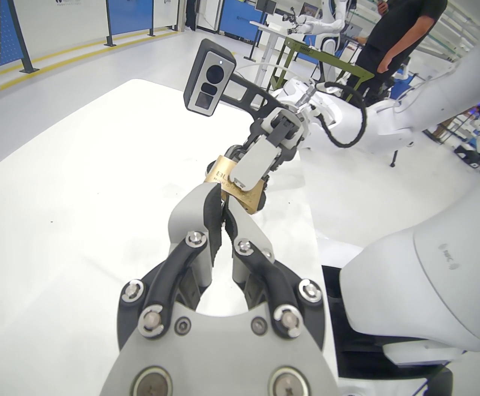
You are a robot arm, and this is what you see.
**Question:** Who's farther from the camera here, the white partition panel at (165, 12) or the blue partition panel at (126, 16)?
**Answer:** the white partition panel

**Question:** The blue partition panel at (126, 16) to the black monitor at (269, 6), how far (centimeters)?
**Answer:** around 261.7 cm

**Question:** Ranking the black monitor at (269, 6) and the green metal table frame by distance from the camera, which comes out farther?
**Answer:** the black monitor

